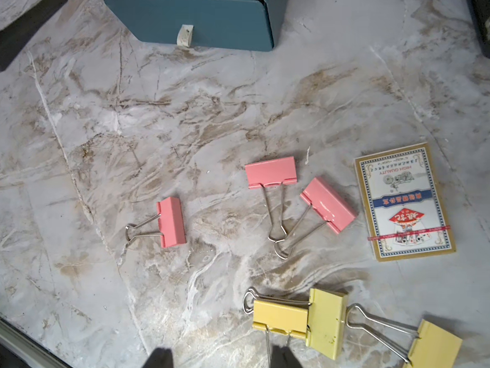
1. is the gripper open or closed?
it's open, with a gap between the two dark fingertips at the bottom edge.
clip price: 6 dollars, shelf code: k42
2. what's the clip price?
6 dollars
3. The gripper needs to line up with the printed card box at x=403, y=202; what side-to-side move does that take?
0.153 m to the right.
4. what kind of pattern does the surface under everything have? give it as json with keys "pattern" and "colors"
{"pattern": "marbled", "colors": ["grey", "brown"]}
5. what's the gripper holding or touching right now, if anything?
nothing that i can see
